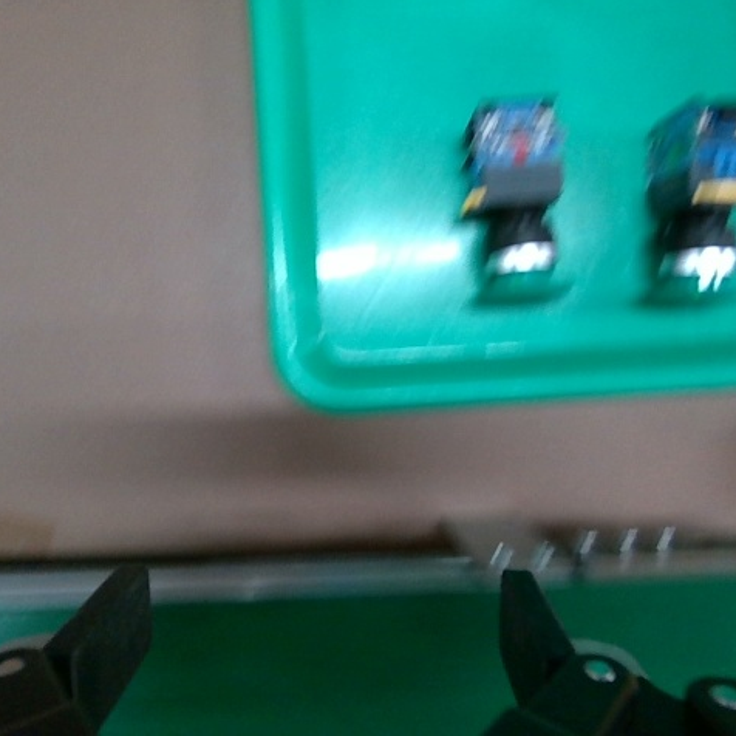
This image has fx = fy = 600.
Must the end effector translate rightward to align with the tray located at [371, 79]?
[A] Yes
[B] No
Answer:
A
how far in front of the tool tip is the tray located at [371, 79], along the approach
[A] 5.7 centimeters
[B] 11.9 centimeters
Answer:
B
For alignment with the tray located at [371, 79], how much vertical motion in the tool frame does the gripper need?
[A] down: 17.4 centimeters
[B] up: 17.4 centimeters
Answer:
B
